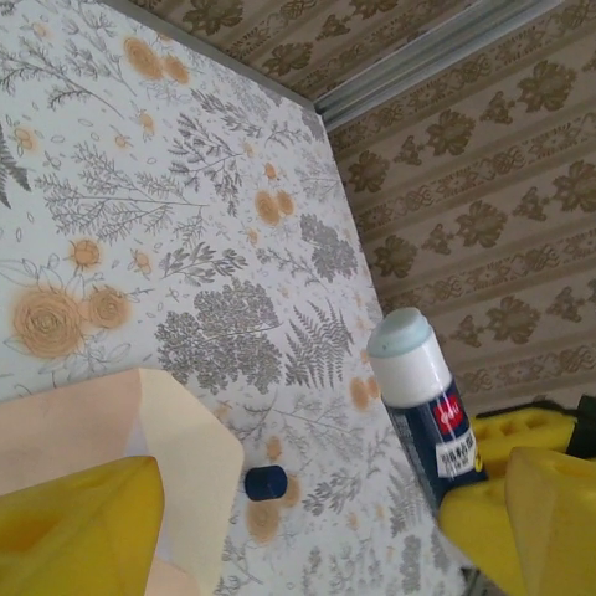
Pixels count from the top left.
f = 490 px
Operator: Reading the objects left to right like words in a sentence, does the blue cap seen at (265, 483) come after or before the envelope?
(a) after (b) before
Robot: (a) after
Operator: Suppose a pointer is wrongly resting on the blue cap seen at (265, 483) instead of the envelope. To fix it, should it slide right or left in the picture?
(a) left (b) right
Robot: (a) left
